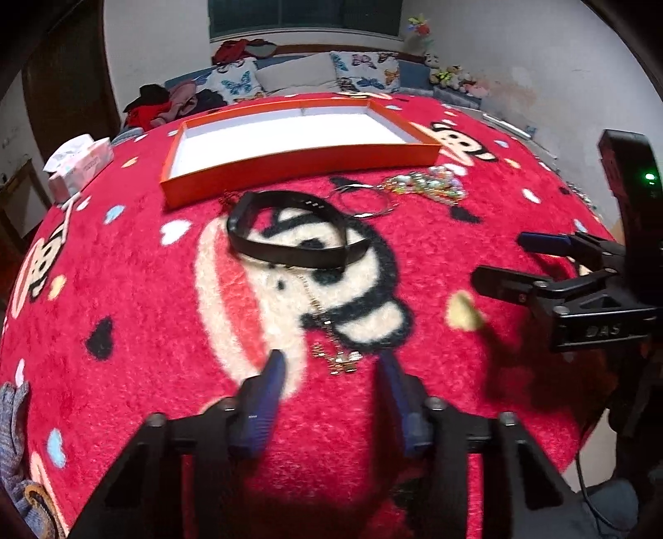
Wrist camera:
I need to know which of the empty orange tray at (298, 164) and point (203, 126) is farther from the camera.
Point (203, 126)

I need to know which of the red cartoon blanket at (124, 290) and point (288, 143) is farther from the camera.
Point (288, 143)

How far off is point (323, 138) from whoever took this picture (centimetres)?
Around 27.9 cm

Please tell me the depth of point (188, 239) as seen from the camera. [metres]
Around 0.172 m

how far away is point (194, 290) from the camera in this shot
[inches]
Around 5.8 in

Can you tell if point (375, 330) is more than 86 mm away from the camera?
Yes

